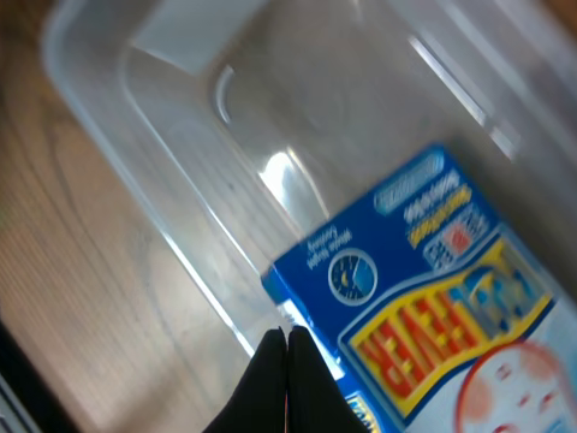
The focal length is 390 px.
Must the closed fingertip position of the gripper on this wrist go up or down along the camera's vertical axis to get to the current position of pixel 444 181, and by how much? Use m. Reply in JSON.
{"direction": "up", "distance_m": 0.051}

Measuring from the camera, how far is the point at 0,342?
12.20 inches

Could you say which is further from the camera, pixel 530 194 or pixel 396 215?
pixel 530 194

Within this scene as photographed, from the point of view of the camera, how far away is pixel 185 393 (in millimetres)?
273

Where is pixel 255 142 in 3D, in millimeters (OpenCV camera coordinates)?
(-20, -44, 232)

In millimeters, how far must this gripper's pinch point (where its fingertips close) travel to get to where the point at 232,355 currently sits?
176

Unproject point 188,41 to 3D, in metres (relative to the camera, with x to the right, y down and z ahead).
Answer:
(-0.061, -0.107, 0.236)

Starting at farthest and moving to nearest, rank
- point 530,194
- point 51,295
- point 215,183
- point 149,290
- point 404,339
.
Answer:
point 51,295, point 149,290, point 215,183, point 530,194, point 404,339

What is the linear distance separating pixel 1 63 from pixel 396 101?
0.925 feet

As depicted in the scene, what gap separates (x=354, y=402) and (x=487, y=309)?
0.068 metres

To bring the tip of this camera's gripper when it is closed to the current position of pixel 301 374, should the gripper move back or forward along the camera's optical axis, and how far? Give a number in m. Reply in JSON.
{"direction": "back", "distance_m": 0.026}

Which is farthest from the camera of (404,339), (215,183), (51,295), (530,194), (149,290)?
(51,295)

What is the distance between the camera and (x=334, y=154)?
22.0cm

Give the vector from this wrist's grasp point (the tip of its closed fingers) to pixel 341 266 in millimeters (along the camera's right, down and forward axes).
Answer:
(22, -15, 61)

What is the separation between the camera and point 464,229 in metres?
0.171

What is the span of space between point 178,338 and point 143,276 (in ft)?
0.162

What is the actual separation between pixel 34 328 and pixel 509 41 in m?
0.375

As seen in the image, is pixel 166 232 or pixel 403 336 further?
pixel 166 232

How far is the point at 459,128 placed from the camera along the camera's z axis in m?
0.200

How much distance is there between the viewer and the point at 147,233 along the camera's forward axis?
26.4 centimetres

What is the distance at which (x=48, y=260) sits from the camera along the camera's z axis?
0.963ft

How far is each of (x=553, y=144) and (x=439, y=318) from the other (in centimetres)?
10.6

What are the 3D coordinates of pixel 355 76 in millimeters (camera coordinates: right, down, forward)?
(36, -76, 211)

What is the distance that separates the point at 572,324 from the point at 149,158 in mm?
247

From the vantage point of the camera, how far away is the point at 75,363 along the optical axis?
0.300 meters

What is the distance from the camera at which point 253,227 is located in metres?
0.240

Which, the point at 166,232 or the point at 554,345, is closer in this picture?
the point at 554,345
